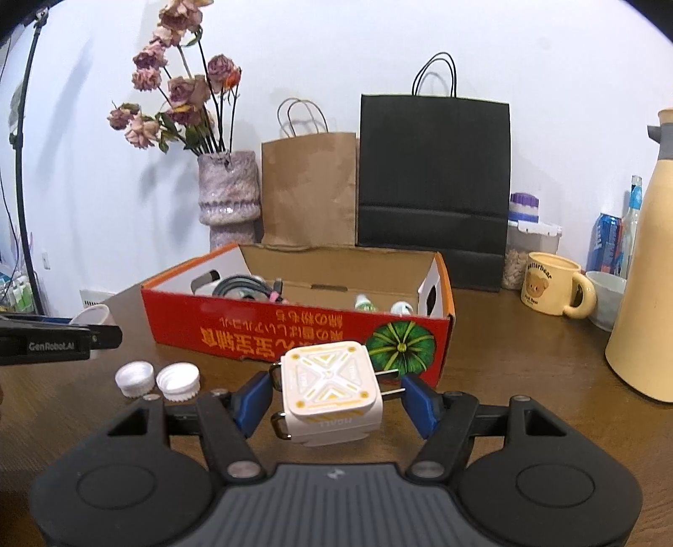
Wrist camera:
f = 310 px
The z-distance from the camera to the surface at (x=132, y=388) is 23.6 cm.
Of the box at pixel (x=294, y=333) and the bowl at pixel (x=605, y=297), nearest the camera position is the box.
The depth of the bear mug at pixel (x=551, y=290) is 39.2 cm.
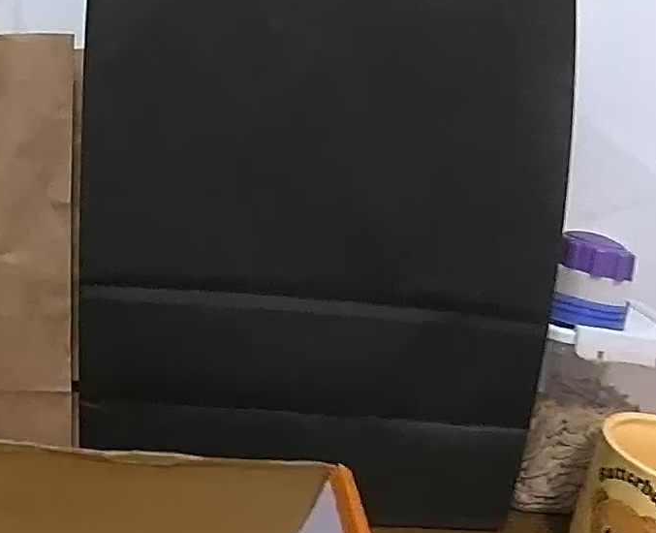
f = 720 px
The z-distance from the camera to the jar at pixel (x=594, y=394) is 41.2 cm.
The depth of the surface at (x=54, y=320) is 40.3 cm.
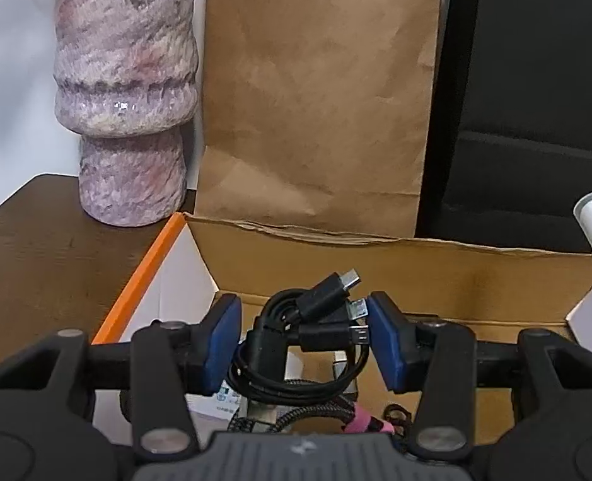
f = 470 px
The z-distance from the camera to the open cardboard box at pixel (x=371, y=253) is 31.9 cm.
The depth of the black paper bag at pixel (x=579, y=63) is 30.0 cm.
